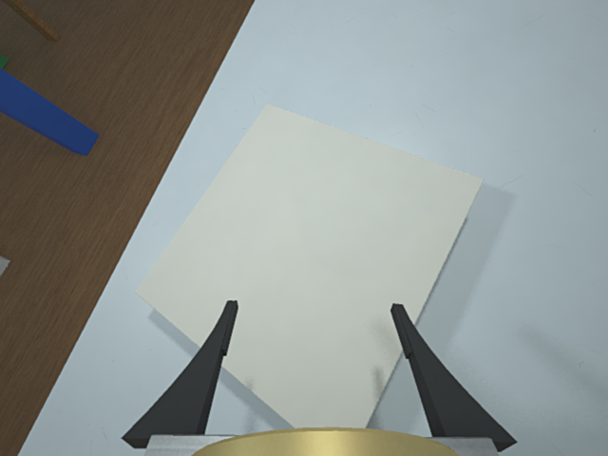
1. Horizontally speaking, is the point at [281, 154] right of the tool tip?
no
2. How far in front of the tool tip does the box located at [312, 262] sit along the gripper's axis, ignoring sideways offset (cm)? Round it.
7cm
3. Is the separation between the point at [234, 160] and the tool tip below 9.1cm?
no
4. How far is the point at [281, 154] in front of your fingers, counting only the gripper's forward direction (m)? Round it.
0.16m
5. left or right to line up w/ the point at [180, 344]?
left
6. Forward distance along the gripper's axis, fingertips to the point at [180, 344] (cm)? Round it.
5cm
